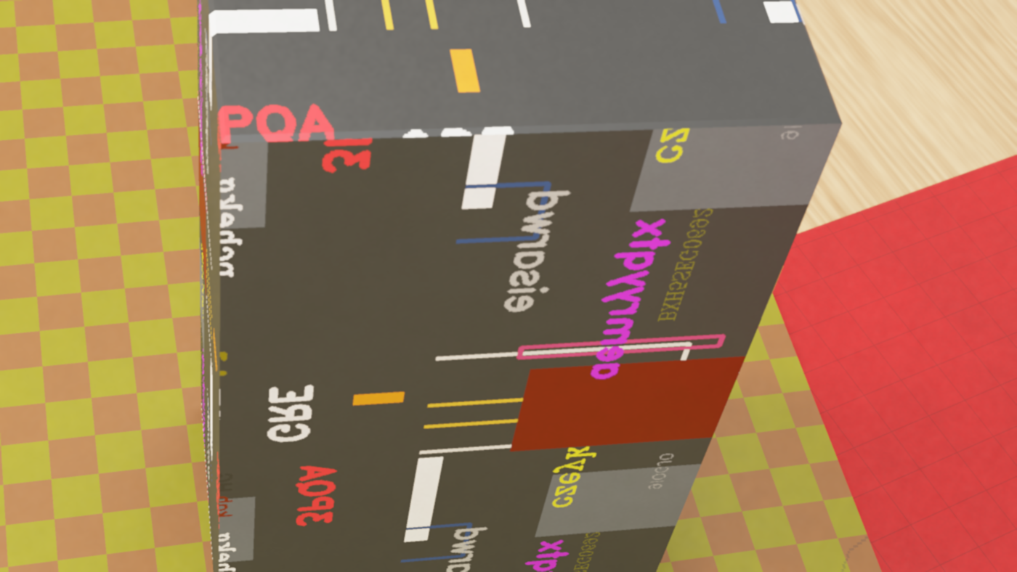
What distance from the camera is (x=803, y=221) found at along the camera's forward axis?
1434mm

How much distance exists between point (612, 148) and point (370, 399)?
74mm

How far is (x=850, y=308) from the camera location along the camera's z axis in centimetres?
46.9

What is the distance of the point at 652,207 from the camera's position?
0.282 meters

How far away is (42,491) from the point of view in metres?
0.401

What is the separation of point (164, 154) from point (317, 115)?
222mm

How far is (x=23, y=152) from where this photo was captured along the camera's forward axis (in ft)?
1.518

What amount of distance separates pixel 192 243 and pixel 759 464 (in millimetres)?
157

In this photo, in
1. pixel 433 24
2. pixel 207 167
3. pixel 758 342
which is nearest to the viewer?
pixel 433 24

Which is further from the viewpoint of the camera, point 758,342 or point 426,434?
point 758,342

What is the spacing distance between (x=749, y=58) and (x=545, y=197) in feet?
0.131

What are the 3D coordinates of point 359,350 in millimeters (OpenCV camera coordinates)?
(-26, 11, 300)

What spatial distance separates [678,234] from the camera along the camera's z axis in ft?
0.946

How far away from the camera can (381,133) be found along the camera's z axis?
25.7 cm

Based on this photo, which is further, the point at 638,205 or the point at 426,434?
the point at 426,434

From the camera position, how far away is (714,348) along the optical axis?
1.043 ft

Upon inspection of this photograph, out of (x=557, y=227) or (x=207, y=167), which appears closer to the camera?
(x=557, y=227)

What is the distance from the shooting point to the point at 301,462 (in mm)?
326

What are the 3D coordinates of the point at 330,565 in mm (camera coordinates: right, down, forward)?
(-37, 58, 360)

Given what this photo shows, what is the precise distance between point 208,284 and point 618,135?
0.103 metres

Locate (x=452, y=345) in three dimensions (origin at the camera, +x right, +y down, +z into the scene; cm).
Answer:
(-1.0, 1.1, 30.3)

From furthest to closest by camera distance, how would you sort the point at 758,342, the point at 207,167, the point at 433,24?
1. the point at 758,342
2. the point at 207,167
3. the point at 433,24

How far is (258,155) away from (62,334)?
19.0cm
